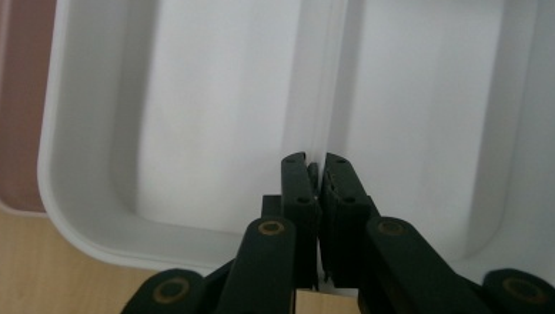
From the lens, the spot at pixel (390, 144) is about 18 cm away.
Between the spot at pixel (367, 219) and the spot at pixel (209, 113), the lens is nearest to the spot at pixel (367, 219).
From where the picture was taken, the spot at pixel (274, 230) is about 7 cm away.
